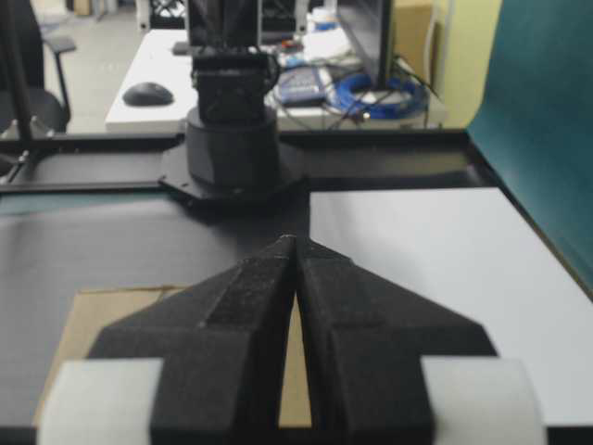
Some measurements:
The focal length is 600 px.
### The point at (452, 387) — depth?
The depth is 7.7 cm.

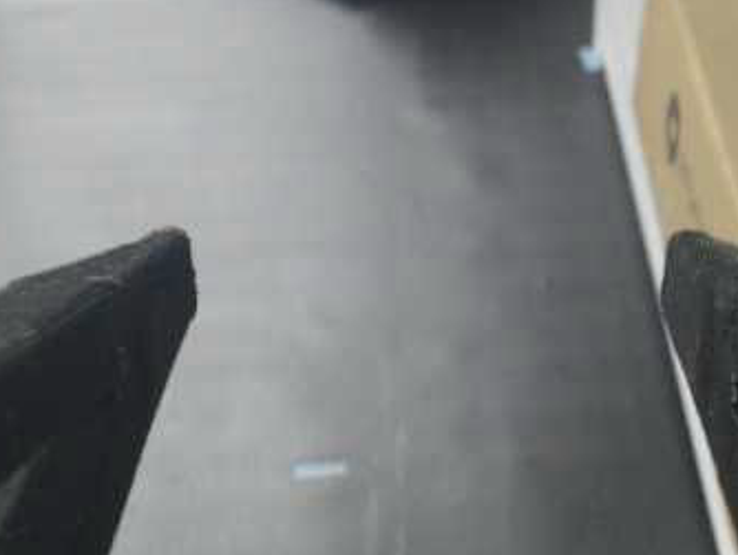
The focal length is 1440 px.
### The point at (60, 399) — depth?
The depth is 11.8 cm.

